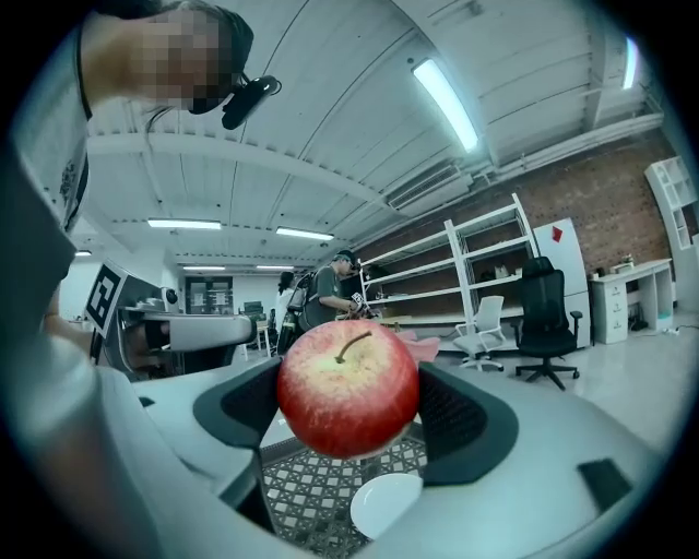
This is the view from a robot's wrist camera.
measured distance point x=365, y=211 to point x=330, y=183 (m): 1.2
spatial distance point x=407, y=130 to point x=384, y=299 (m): 2.5
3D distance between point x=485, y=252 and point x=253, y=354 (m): 4.8
